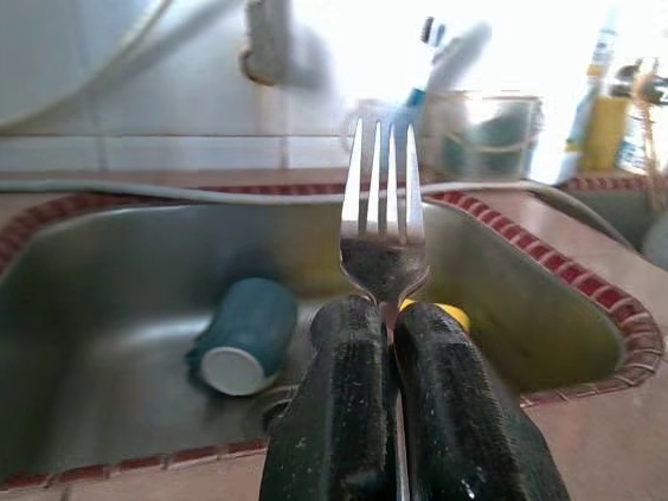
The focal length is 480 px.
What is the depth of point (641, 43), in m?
0.59
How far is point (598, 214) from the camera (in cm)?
57.9
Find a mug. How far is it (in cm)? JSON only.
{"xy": [237, 355], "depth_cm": 39.8}
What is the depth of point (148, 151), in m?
0.49
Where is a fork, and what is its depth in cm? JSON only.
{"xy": [381, 255], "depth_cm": 13.2}
